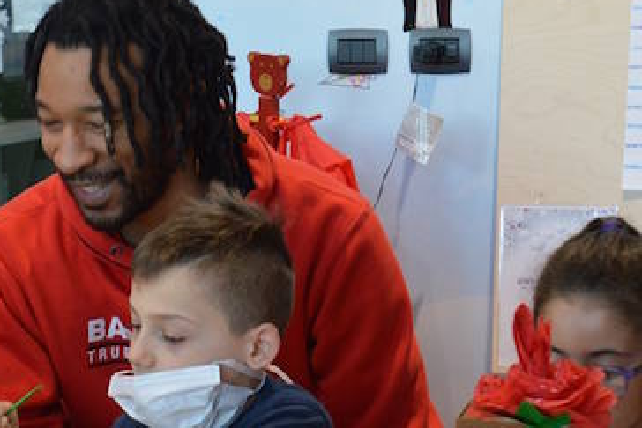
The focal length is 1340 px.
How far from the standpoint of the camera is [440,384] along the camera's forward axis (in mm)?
3601

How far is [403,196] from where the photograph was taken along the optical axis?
140 inches

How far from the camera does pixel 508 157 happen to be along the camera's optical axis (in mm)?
3478

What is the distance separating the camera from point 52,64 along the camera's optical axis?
1831mm

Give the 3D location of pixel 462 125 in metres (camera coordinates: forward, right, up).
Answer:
(3.51, 0.37, 0.23)

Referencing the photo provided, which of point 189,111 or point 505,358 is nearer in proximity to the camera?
point 189,111

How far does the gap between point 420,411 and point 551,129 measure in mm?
1555

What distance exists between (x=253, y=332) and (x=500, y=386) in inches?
22.1

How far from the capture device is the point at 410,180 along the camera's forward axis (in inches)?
140

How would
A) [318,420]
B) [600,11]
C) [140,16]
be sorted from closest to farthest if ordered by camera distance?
[318,420] < [140,16] < [600,11]

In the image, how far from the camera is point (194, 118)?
1944mm

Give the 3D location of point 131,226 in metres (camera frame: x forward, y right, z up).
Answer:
(1.92, -0.27, -0.02)

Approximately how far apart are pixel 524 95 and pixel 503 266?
1.45 feet

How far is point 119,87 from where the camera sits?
182cm

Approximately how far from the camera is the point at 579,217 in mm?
3467

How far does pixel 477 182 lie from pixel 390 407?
1.59 metres

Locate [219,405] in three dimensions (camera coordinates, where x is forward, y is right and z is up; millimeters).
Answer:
(1564, -119, -225)

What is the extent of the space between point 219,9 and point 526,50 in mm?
832

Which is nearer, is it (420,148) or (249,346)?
(249,346)

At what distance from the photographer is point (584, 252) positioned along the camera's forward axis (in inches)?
69.3

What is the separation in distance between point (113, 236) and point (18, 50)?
2139mm

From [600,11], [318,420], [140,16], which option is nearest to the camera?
[318,420]
